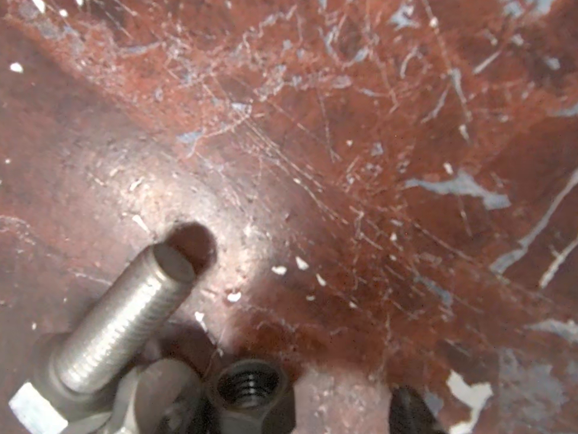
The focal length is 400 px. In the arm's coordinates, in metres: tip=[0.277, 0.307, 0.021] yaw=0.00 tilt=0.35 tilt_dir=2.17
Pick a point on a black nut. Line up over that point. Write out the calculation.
Black nut: at (250, 412)
Going straight down, the gripper lands at: (298, 403)
Gap right in the picture ≈ -0.008 m
Gap up in the picture ≈ 0.004 m
Picture right, in the arm's axes = (cos(yaw), sin(yaw)) = (cos(0.00), sin(0.00)) = (1.000, 0.000)
Picture up, in the arm's axes = (-sin(yaw), cos(yaw)) = (0.000, 1.000)
Move = gap right × picture right + gap up × picture up = -0.008 × (1.000, 0.000) + 0.004 × (0.000, 1.000) = (-0.008, 0.004) m
New position = tip + move = (0.277, 0.307) + (-0.008, 0.004) = (0.269, 0.311) m
Distance to move = √((-0.008)² + 0.004²) = 0.009 m
Lined up before the move (within 0.02 m)? 0.009 < 0.02, so yes
